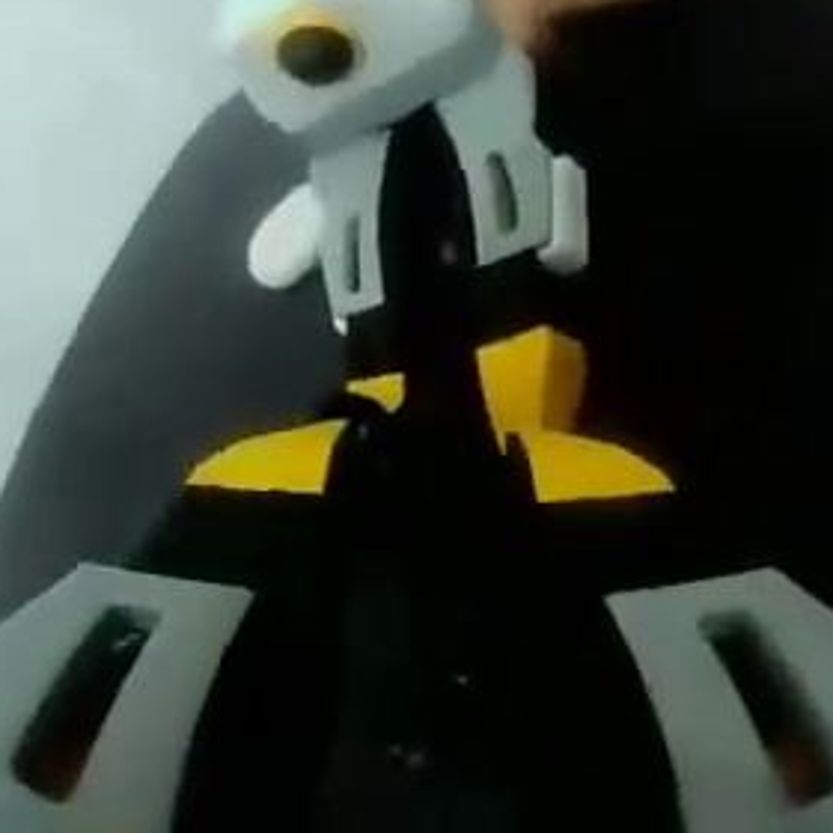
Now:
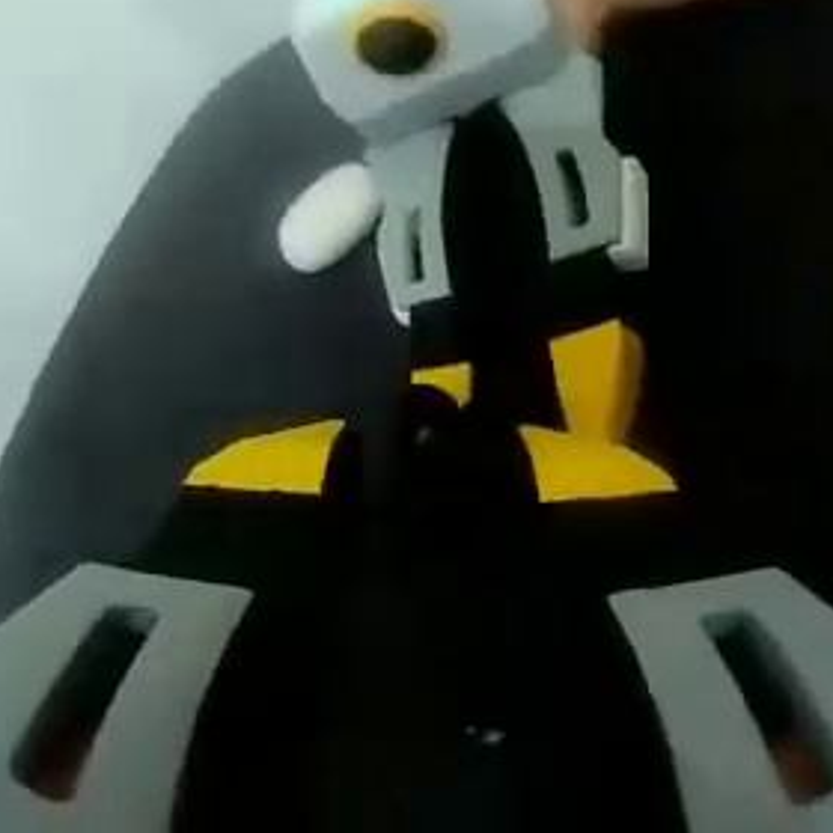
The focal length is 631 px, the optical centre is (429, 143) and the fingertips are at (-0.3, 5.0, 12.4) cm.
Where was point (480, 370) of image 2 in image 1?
[411, 379]
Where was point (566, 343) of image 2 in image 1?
[494, 351]
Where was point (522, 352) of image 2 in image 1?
[451, 360]
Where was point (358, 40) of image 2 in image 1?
[278, 51]
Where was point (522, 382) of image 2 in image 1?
[448, 391]
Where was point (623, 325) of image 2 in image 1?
[554, 331]
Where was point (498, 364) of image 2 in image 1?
[427, 373]
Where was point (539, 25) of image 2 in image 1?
[463, 26]
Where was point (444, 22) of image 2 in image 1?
[361, 28]
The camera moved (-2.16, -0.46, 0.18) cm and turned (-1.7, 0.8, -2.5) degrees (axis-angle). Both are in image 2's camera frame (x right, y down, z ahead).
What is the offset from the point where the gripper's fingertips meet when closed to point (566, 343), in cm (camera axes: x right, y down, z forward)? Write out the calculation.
Match in image 1: (494, 351)
Lens distortion: small
With the camera's turn undone = (494, 351) rotated by (1.7, -0.8, 2.5) degrees = (476, 333)
Parallax in x = 476 − 566 = -90 px
Pixels from centre = 476 − 429 = 47 px
Depth = (focal length × move right − pixels from centre × move ahead) / parallax = (631 × (-2.16) − 47 × 0.18) / (-90) = (-1362.96 − 8.46) / (-90) = -1371.42 / (-90) = 15.2 cm
Right of the camera ≈ 3.5 cm
Down from the camera ≈ 5.1 cm
Offset = (right, down, depth) − fingertips = (3.5, 5.1, 15.2) − (-0.3, 5.0, 12.4) = (3.8, 0.1, 2.8) cm
Is that point where the fingertips would close? no
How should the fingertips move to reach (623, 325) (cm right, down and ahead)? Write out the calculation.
Match in image 1: (554, 331)
Lens distortion: large, but it mostly cancels out here
With the camera's turn undone = (554, 331) rotated by (1.7, -0.8, 2.5) degrees = (536, 315)
Parallax in x = 536 − 623 = -87 px
Pixels from centre = 536 − 429 = 107 px
Depth = (focal length × move right − pixels from centre × move ahead) / parallax = (631 × (-2.16) − 107 × 0.18) / (-87) = (-1362.96 − 19.26) / (-87) = -1382.22 / (-87) = 15.9 cm
Right of the camera ≈ 5.2 cm
Down from the camera ≈ 4.9 cm
Offset = (right, down, depth) − fingertips = (5.2, 4.9, 15.9) − (-0.3, 5.0, 12.4) = (5.5, -0.1, 3.5) cm
Is that point where the fingertips would close? no
